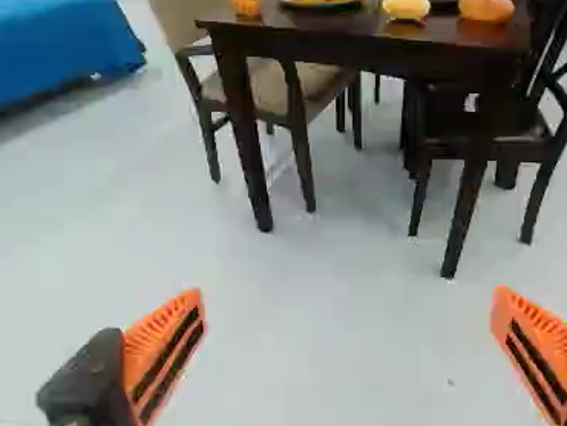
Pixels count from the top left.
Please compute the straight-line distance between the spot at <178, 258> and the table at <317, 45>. 86.7 cm
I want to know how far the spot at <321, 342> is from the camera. 102.4 cm
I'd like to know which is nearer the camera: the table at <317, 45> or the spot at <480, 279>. The table at <317, 45>
